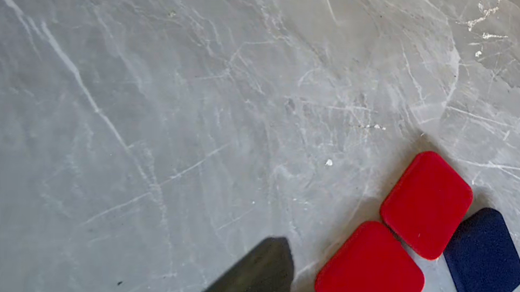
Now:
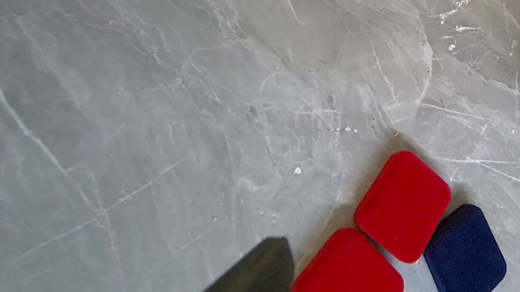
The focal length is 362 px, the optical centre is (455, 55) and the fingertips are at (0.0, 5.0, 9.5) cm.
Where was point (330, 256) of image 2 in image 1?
[356, 246]
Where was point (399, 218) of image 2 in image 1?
[422, 215]
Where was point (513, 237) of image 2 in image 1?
out of view
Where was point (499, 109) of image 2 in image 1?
out of view
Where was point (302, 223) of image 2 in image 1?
[331, 213]
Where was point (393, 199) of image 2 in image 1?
[417, 197]
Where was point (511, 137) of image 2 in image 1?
out of view
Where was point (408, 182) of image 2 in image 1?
[431, 182]
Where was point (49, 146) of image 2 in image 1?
[114, 124]
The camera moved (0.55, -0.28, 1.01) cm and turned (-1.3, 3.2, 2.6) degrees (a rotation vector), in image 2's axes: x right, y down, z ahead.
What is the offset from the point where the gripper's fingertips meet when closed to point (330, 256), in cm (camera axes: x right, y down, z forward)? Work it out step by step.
Match in image 1: (356, 246)
Lens distortion: small
Corrected for the turn = (356, 246) rotated by (1.3, -3.2, -2.6) degrees = (344, 243)
Shift in x = 344 - 330 = 14 px
Pixels from centre = 344 - 455 = -111 px
Depth = (focal length * move right - pixels from centre * move ahead) / shift = (362 * 0.55 - (-111) * 1.01) / 14 = (199.1 - (-112.11)) / 14 = 311.21 / 14 = 22.2 cm
Right of the camera ≈ -7.7 cm
Down from the camera ≈ 11.6 cm
From the fingertips = (right, down, depth) - fingertips = (-7.7, 11.6, 22.2) - (0.0, 5.0, 9.5) = (-7.7, 6.6, 12.7) cm
Between the fingers? no
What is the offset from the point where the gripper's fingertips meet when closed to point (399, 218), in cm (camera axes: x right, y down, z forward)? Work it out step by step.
Match in image 1: (422, 215)
Lens distortion: small, but non-square pixels can throw off triangulation
Depth by eye ≈ 25.3 cm
Right of the camera ≈ -3.9 cm
Down from the camera ≈ 10.7 cm
From the fingertips = (right, down, depth) - fingertips = (-3.9, 10.7, 25.3) - (0.0, 5.0, 9.5) = (-3.9, 5.7, 15.8) cm
Between the fingers? no
